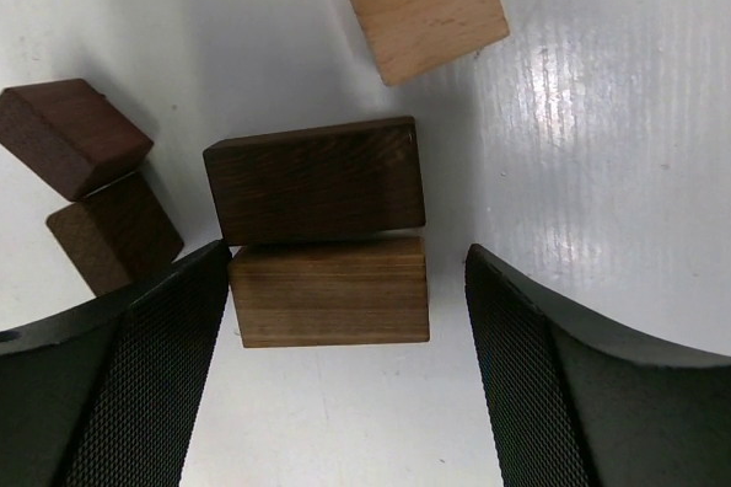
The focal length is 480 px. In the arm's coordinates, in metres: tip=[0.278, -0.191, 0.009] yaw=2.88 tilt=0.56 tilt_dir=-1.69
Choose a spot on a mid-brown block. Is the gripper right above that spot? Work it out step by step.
Mid-brown block: at (62, 128)
Where the gripper would land: (345, 253)
Error right in the image ~ -0.067 m
Error up in the image ~ 0.043 m
Image right, in the arm's axes = (cos(yaw), sin(yaw)) = (cos(2.88), sin(2.88)) = (-0.966, 0.259)
Image up, in the arm's axes = (-sin(yaw), cos(yaw)) = (-0.259, -0.966)
Move = error right * image right + error up * image up = -0.067 * (-0.966, 0.259) + 0.043 * (-0.259, -0.966) = (0.054, -0.059) m
Goal = tip + move = (0.278, -0.191) + (0.054, -0.059) = (0.332, -0.250) m
Distance to move = sqrt(0.054**2 + (-0.059)**2) = 0.080 m
Lined up (within 0.02 m)? 0.080 >= 0.02, so no
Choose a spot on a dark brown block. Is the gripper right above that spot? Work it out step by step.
Dark brown block: at (321, 183)
Where the gripper would land: (345, 253)
Error right in the image ~ -0.005 m
Error up in the image ~ 0.026 m
Image right, in the arm's axes = (cos(yaw), sin(yaw)) = (cos(2.88), sin(2.88)) = (-0.966, 0.259)
Image up, in the arm's axes = (-sin(yaw), cos(yaw)) = (-0.259, -0.966)
Move = error right * image right + error up * image up = -0.005 * (-0.966, 0.259) + 0.026 * (-0.259, -0.966) = (-0.002, -0.026) m
Goal = tip + move = (0.278, -0.191) + (-0.002, -0.026) = (0.276, -0.217) m
Distance to move = sqrt((-0.002)**2 + (-0.026)**2) = 0.026 m
Lined up (within 0.02 m)? 0.026 >= 0.02, so no
